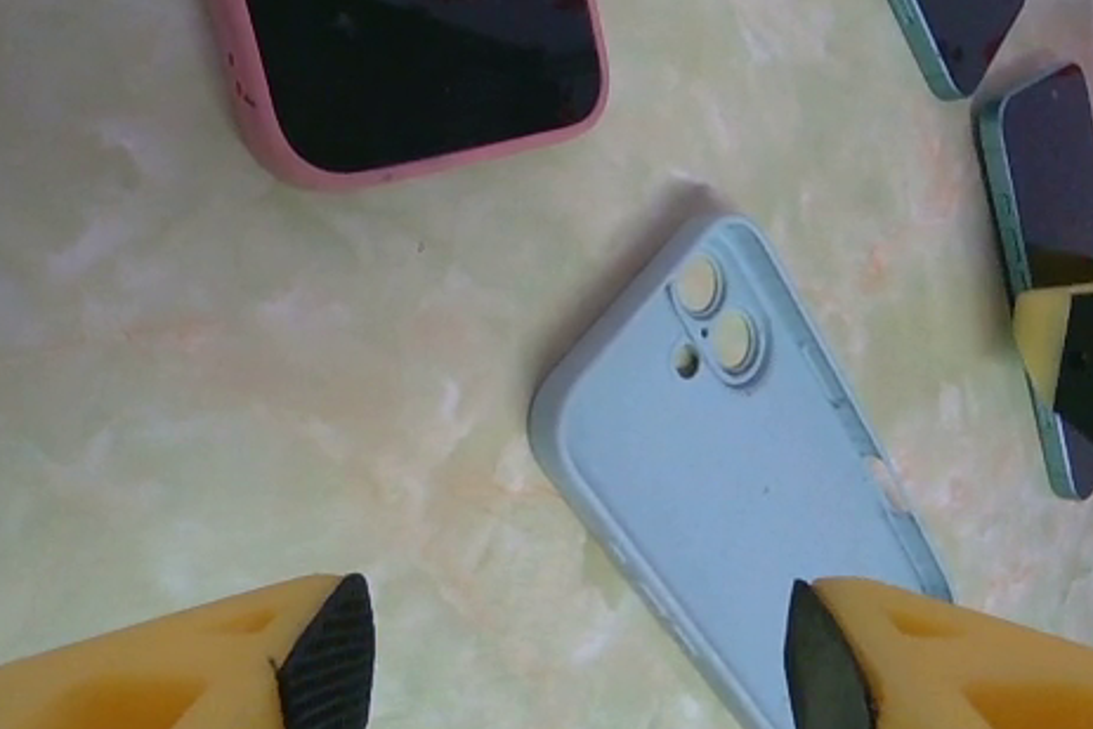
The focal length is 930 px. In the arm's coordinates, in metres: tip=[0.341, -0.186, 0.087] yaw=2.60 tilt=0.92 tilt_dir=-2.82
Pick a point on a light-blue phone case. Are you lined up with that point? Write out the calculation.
Light-blue phone case: at (749, 463)
Going straight down, the gripper lands at: (290, 499)
Error right in the image ≈ 0.111 m
Error up in the image ≈ 0.003 m
Image right, in the arm's axes = (cos(yaw), sin(yaw)) = (cos(2.60), sin(2.60)) = (-0.857, 0.516)
Image up, in the arm's axes = (-sin(yaw), cos(yaw)) = (-0.516, -0.857)
Move = error right * image right + error up * image up = 0.111 * (-0.857, 0.516) + 0.003 * (-0.516, -0.857) = (-0.097, 0.055) m
New position = tip + move = (0.341, -0.186) + (-0.097, 0.055) = (0.244, -0.131) m
Length of the move = sqrt((-0.097)^2 + 0.055^2) = 0.112 m
Lined up (within 0.02 m)? 0.112 >= 0.02, so no
